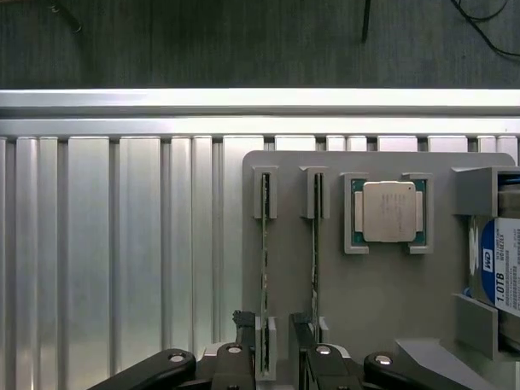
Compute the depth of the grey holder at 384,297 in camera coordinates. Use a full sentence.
The grey holder at 384,297 appears at a camera distance of 251mm.
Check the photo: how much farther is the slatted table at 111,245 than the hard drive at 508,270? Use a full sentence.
The extra depth of the slatted table at 111,245 over the hard drive at 508,270 is 44mm.
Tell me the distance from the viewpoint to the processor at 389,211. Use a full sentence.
The image puts the processor at 389,211 at a depth of 239mm.
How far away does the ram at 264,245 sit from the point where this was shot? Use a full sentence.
In this image, the depth of the ram at 264,245 is roughly 232mm.
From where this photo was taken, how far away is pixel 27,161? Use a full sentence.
Relative to the camera, pixel 27,161 sits at a depth of 253mm.
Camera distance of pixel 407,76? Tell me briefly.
Pixel 407,76 is at a depth of 1136mm.
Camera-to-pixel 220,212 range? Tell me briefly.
The camera's distance to pixel 220,212 comes out to 259mm.
